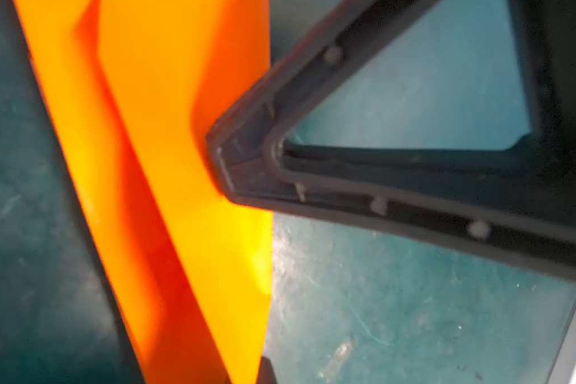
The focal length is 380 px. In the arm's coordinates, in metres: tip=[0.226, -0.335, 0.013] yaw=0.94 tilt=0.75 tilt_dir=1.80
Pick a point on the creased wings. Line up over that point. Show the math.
Creased wings: pixel (182, 22)
Going straight down, the gripper lands at: (245, 367)
Offset right in the picture ≈ -0.019 m
Offset up in the picture ≈ 0.077 m
Picture right, in the arm's axes = (cos(yaw), sin(yaw)) = (cos(0.94), sin(0.94)) = (0.590, 0.808)
Picture up, in the arm's axes = (-sin(yaw), cos(yaw)) = (-0.808, 0.590)
Move = offset right × picture right + offset up × picture up = -0.019 × (0.590, 0.808) + 0.077 × (-0.808, 0.590) = (-0.073, 0.030) m
New position = tip + move = (0.226, -0.335) + (-0.073, 0.030) = (0.153, -0.305) m
Length of the move = √((-0.073)² + 0.030²) = 0.079 m
Already lined up (within 0.02 m)? 0.079 ≥ 0.02, so no
